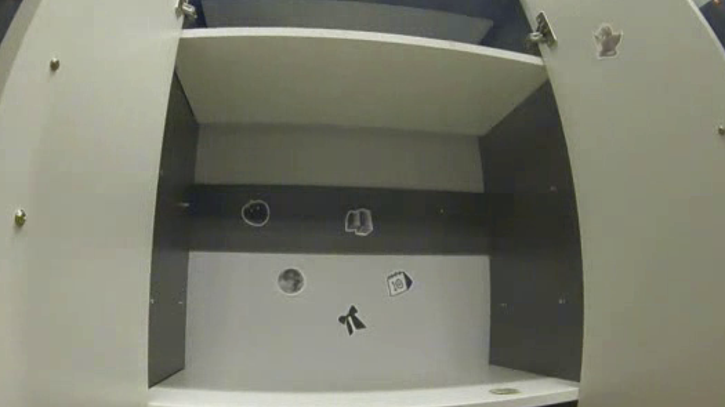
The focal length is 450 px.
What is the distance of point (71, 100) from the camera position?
0.201 metres

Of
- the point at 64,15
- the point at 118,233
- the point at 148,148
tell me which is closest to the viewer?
the point at 64,15

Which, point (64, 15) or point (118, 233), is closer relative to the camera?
point (64, 15)

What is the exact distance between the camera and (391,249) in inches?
27.27

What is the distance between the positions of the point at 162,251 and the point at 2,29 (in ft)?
2.790

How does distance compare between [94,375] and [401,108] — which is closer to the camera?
[94,375]

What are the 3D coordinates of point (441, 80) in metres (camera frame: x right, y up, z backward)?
(0.114, 0.196, -0.594)

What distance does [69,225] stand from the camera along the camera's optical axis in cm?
20.5

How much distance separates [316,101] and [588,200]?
41.4cm

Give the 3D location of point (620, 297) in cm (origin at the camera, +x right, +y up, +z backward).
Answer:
(26.1, -9.4, -37.8)

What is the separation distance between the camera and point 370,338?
2.138ft

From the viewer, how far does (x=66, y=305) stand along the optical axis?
0.195 metres

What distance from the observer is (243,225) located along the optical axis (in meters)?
0.663

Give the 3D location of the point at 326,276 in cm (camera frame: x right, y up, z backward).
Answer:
(-5.4, -12.7, -66.4)

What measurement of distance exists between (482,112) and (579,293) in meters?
0.359

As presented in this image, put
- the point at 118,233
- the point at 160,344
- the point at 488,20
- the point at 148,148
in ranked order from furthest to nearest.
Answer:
the point at 488,20, the point at 160,344, the point at 148,148, the point at 118,233

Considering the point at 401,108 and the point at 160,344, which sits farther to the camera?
the point at 401,108

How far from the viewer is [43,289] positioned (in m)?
0.170

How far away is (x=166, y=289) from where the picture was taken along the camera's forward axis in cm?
49.1

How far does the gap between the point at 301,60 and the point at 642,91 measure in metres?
0.402

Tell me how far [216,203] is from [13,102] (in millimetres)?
531

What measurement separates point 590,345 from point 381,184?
0.428 metres

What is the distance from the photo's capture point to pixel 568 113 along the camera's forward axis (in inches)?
19.22
